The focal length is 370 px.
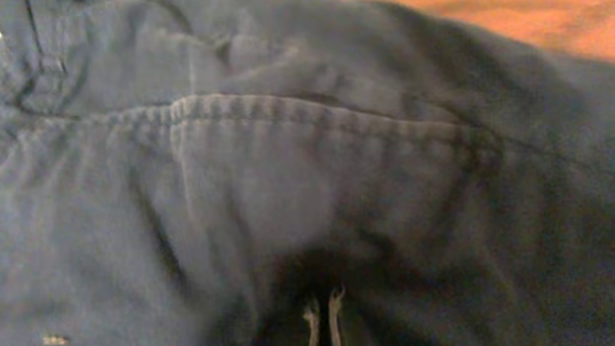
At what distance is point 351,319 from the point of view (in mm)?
76

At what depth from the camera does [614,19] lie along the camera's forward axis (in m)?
0.114

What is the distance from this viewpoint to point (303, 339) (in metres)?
0.068

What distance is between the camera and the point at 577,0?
0.119 m
